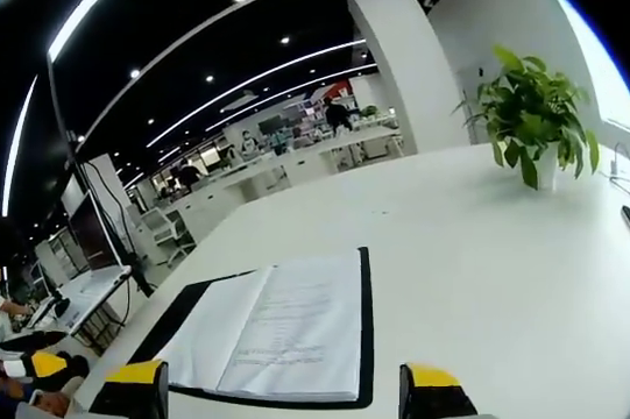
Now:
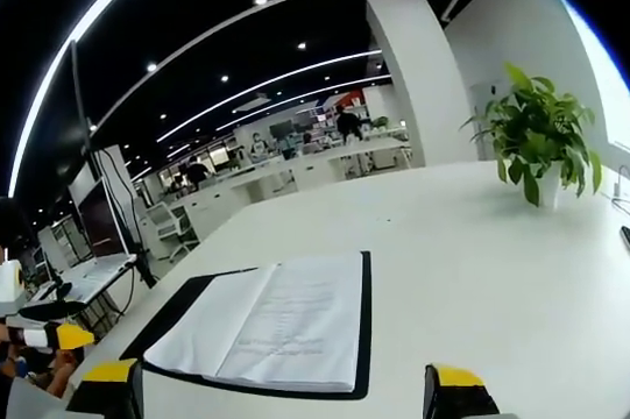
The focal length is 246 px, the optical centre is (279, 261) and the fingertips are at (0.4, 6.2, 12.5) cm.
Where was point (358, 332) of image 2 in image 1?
[359, 336]
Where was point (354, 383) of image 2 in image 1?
[358, 391]
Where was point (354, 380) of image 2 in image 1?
[358, 387]
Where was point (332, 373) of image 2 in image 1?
[334, 381]
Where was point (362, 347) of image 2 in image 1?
[365, 352]
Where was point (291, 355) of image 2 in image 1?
[291, 364]
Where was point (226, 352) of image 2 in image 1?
[225, 363]
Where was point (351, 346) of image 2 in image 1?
[352, 351]
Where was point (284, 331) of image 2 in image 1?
[283, 338]
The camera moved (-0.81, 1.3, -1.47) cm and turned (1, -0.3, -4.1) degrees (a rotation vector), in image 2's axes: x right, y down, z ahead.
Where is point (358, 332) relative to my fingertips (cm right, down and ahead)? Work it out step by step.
In image 1: (359, 336)
Lens distortion: too large to triangulate
Depth by eye ≈ 29.3 cm
Right of the camera ≈ 10.0 cm
Down from the camera ≈ 9.0 cm
From the fingertips = (right, down, depth) - fingertips = (10.0, 9.0, 29.3) - (0.4, 6.2, 12.5) = (9.6, 2.8, 16.8) cm
Is that point where the fingertips would close? no
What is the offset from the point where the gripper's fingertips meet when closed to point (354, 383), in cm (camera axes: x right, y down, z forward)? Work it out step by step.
In image 1: (358, 391)
Lens distortion: too large to triangulate
Depth by eye ≈ 23.1 cm
Right of the camera ≈ 8.0 cm
Down from the camera ≈ 13.0 cm
From the fingertips = (right, down, depth) - fingertips = (8.0, 13.0, 23.1) - (0.4, 6.2, 12.5) = (7.6, 6.8, 10.6) cm
Is that point where the fingertips would close? no
